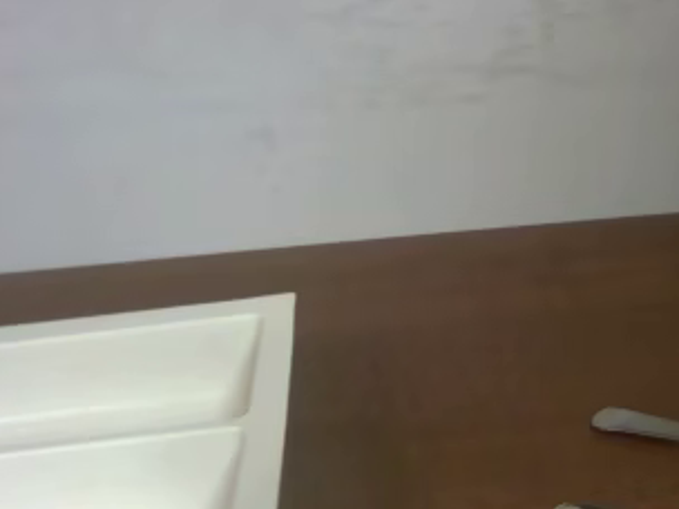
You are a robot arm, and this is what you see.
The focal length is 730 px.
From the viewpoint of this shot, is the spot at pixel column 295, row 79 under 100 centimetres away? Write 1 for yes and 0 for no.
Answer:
1
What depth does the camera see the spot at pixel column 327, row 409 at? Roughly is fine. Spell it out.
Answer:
forty-one centimetres
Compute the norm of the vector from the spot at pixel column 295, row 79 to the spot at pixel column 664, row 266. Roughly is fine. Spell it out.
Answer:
thirty-one centimetres
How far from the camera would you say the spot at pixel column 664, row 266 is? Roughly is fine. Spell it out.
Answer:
fifty-one centimetres
